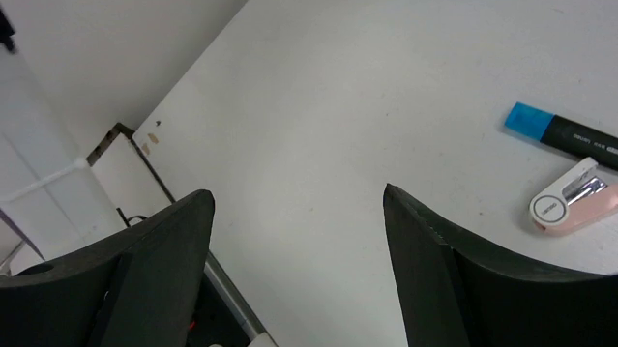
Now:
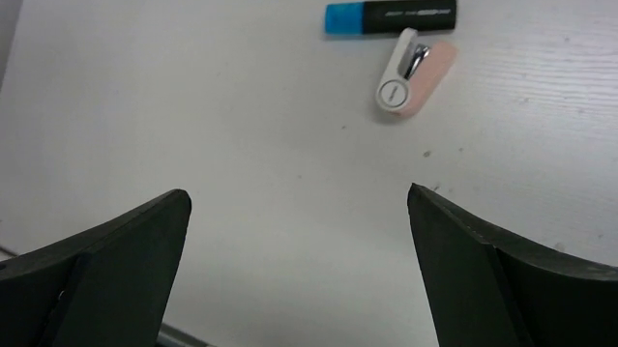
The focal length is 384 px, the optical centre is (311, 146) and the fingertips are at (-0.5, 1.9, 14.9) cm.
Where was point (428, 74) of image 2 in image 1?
[594, 208]
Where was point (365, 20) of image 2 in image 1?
[548, 131]
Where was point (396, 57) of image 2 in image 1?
[566, 178]
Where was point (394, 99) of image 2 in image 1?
[547, 213]
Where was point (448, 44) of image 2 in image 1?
out of view
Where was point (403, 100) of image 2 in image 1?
[556, 219]
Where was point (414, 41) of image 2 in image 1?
[591, 172]
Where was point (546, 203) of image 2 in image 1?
out of view
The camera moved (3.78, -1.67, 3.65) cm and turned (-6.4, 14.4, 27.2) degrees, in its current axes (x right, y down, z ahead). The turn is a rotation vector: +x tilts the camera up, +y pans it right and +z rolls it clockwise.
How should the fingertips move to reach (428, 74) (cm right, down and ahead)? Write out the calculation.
Same point in image 1: (594, 208)
Lens distortion: small, but the shift is too small to rely on once the turn is undone
Depth ≈ 27.9 cm
Right of the camera = (x - centre x) × depth / focal length = (428 - 311) × 27.9 / 384 = 8.5 cm
Down from the camera = (y - centre y) × depth / focal length = (74 - 146) × 27.9 / 384 = -5.2 cm
Offset = (right, down, depth) - fingertips = (8.5, -5.2, 27.9) - (-0.5, 1.9, 14.9) = (9.0, -7.1, 13.0) cm
Between the fingers? no
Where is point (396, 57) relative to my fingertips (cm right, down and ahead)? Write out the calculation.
Same point in image 1: (566, 178)
Lens distortion: small, but the shift is too small to rely on once the turn is undone
Depth ≈ 28.4 cm
Right of the camera = (x - centre x) × depth / focal length = (396 - 311) × 28.4 / 384 = 6.3 cm
Down from the camera = (y - centre y) × depth / focal length = (57 - 146) × 28.4 / 384 = -6.6 cm
Offset = (right, down, depth) - fingertips = (6.3, -6.6, 28.4) - (-0.5, 1.9, 14.9) = (6.8, -8.5, 13.5) cm
Between the fingers? no
